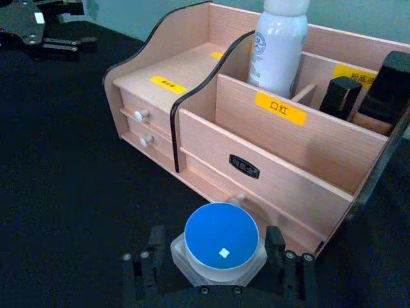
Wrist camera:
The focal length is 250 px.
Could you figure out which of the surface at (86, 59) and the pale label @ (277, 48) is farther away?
The surface at (86, 59)

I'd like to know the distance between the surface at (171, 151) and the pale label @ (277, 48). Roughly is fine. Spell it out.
Fifteen centimetres

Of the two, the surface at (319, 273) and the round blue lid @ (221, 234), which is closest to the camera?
The round blue lid @ (221, 234)

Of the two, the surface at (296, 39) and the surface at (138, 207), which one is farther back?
The surface at (138, 207)

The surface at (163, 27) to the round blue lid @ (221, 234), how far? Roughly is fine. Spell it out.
Twenty-six centimetres

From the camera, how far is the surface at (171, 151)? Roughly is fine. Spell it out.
Twenty-nine centimetres

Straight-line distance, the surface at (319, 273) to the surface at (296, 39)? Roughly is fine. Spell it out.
Twenty centimetres

